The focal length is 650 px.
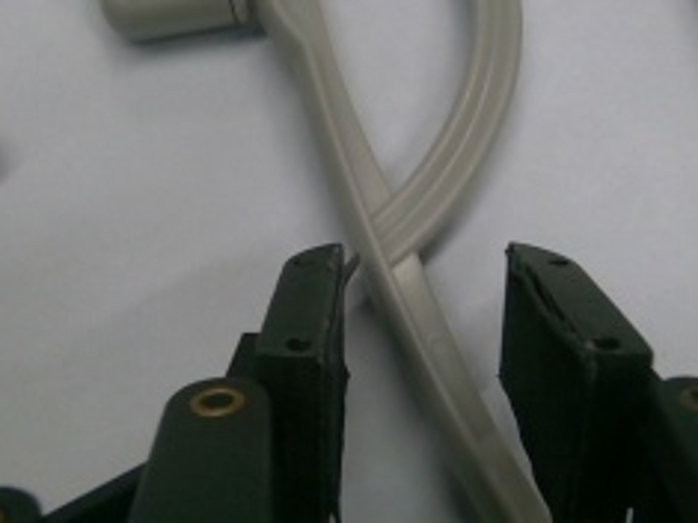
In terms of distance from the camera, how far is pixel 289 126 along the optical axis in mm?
126

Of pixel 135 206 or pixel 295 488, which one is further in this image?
pixel 135 206

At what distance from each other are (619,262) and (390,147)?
1.90 inches

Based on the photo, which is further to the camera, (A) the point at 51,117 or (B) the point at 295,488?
(A) the point at 51,117

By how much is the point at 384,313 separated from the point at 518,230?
0.031 m

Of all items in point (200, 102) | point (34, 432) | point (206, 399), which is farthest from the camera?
point (200, 102)

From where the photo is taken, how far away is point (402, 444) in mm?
107

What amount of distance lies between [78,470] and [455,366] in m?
0.064

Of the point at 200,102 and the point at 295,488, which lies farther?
the point at 200,102

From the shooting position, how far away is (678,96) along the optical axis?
5.14 inches

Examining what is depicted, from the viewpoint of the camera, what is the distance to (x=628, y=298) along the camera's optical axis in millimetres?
117

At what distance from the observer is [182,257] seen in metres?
0.116

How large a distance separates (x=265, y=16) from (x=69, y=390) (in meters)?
0.079

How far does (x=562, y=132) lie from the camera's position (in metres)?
0.127

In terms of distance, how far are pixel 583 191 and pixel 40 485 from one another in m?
0.109

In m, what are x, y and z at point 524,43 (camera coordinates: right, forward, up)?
(0.037, 0.134, 0.046)

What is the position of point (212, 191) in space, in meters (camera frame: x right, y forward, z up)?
(-0.025, 0.121, 0.013)

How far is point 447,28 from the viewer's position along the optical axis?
5.28 inches

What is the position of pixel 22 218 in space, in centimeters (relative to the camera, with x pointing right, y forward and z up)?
(-6.0, 11.8, 0.8)

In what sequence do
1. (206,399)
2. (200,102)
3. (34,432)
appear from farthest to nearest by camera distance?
(200,102)
(34,432)
(206,399)

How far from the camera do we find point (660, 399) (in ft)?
0.213

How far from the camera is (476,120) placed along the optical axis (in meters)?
0.122
